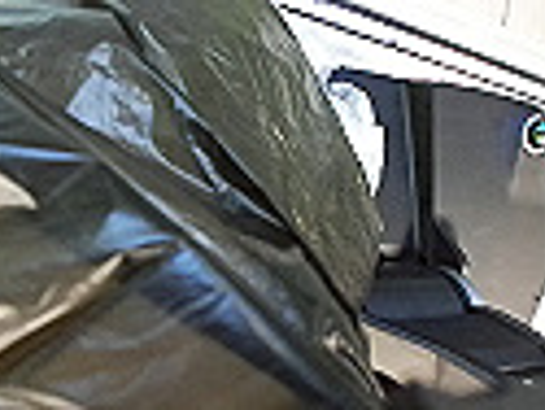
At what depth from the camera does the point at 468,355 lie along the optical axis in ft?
0.99

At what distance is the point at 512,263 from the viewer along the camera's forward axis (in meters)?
0.55

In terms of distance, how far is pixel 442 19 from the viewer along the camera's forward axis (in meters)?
0.83

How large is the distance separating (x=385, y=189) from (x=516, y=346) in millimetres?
254

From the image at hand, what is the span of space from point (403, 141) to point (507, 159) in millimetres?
154

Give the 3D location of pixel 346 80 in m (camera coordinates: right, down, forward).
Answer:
(0.098, -0.165, 0.520)

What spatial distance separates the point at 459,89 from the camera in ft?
1.74

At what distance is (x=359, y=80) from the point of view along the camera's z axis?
52.5cm

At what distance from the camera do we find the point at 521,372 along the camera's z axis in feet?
0.94

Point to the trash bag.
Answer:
(137, 220)

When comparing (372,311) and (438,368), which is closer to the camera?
(438,368)

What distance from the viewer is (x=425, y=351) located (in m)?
0.31

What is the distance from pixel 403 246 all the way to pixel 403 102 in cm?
19.8

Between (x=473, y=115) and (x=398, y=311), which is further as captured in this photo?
(x=473, y=115)

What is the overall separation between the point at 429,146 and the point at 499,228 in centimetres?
15.9

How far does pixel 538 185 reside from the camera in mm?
564

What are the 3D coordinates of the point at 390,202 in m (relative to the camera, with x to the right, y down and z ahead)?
(0.158, -0.003, 0.526)
